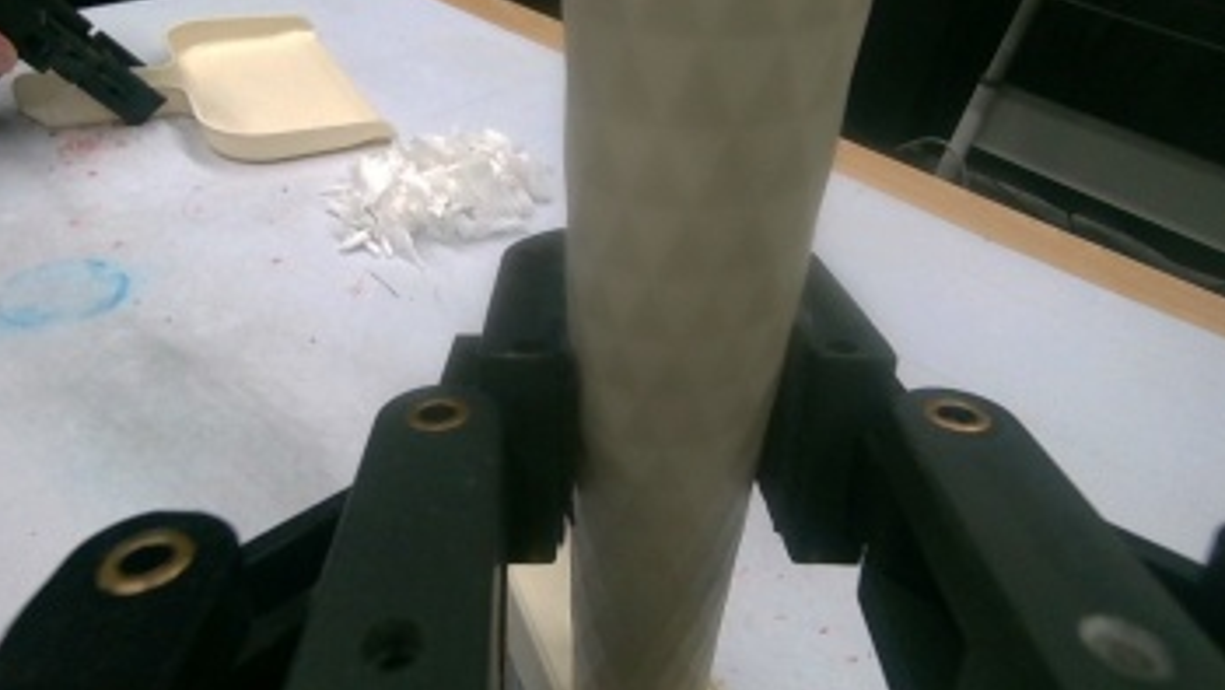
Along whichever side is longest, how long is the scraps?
I make the scraps about 4.9 in.
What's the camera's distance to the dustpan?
Roughly 19.5 in from the viewpoint.
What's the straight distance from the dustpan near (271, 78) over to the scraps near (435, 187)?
About 6.7 in.
